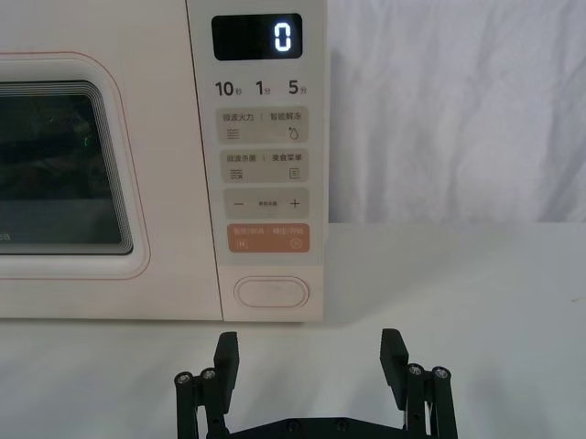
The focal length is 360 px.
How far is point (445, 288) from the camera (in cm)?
35.2
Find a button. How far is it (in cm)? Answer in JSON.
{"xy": [271, 294], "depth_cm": 27.7}
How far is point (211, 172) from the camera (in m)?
0.241
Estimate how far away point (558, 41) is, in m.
0.478
